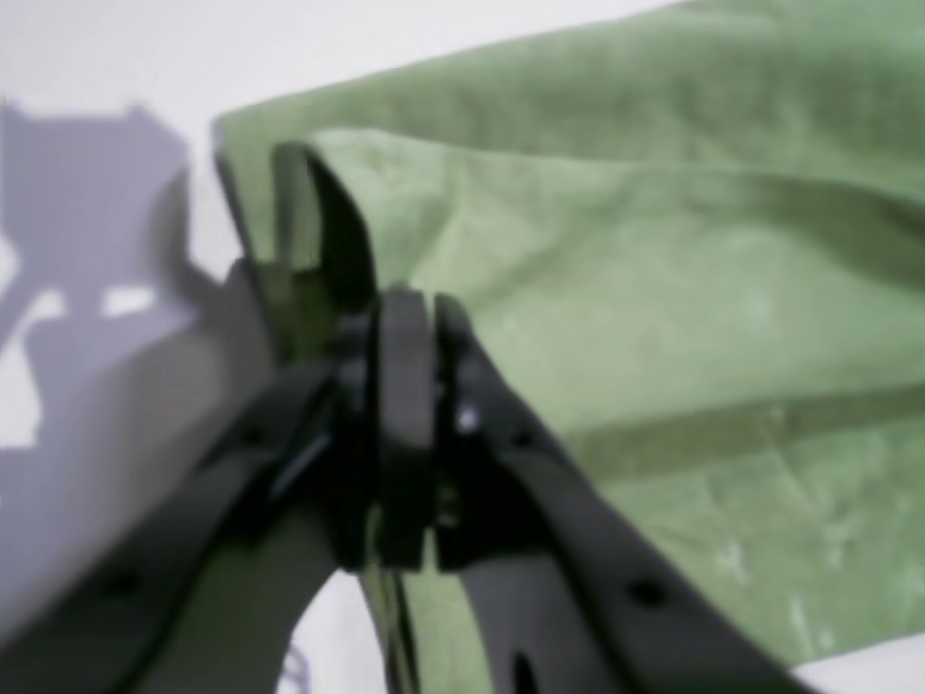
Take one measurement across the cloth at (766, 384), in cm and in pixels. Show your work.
Actual size ~ 17.8 cm
Edge pixels: (674, 7), (833, 654)
Apparent size = sqrt((833 - 674)**2 + (654 - 7)**2) = 666 px
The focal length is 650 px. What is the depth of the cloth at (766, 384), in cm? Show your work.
Distance = focal length * actual size / apparent size = 650 * 17.8 / 666 = 17.4 cm
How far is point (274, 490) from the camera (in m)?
0.08
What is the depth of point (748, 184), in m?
0.17
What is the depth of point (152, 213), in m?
0.17
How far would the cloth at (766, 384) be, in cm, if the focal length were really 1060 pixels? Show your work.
Distance = focal length * actual size / apparent size = 1060 * 17.8 / 666 = 28.3 cm
